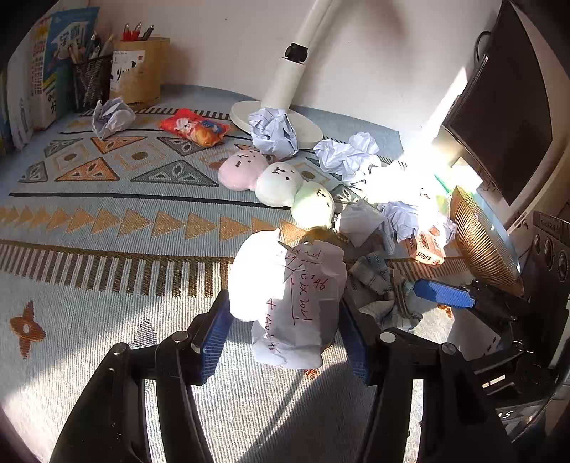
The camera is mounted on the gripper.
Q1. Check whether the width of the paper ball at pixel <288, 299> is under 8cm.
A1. yes

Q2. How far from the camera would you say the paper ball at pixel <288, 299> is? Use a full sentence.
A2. In this image, the depth of the paper ball at pixel <288, 299> is roughly 87mm.

